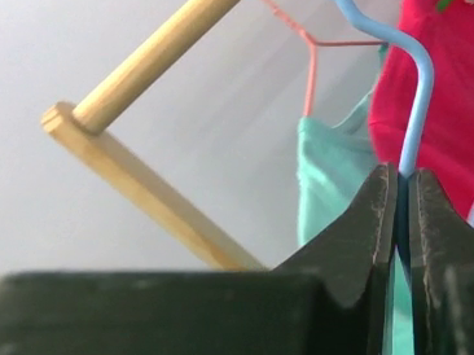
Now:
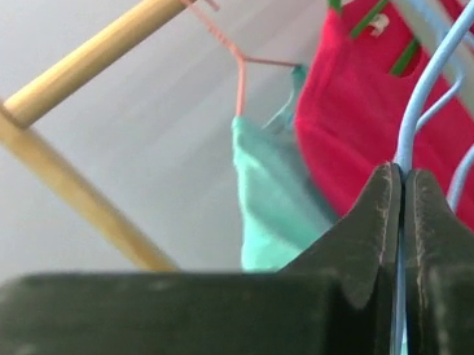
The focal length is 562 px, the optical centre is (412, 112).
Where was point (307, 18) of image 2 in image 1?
out of view
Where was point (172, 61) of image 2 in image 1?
[254, 46]
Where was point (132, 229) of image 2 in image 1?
[213, 237]
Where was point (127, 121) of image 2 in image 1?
[214, 112]
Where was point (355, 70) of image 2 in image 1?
[442, 51]
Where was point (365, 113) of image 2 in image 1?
[457, 102]
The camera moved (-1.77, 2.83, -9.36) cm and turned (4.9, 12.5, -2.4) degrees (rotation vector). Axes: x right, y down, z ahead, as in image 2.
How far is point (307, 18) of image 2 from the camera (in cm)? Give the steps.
Match in image 1: out of view, so can't triangulate
Depth by eye ≈ 71.8 cm
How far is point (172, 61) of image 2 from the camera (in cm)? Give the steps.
Match in image 1: (254, 46)
Lens distortion: small
Corrected for the turn = (254, 46) rotated by (-4.9, -12.5, 2.4) degrees = (115, 81)
Disparity in x = 115 − 172 = -57 px
Pixels from centre = 115 − 412 = -297 px
Depth = (focal length × move right − pixels from centre × move ahead) ÷ disparity = (562 × (-1.77) − (-297) × (-9.36)) ÷ (-57) = (-994.74 − 2779.92) ÷ (-57) = -3774.66 ÷ (-57) = 66.2 cm
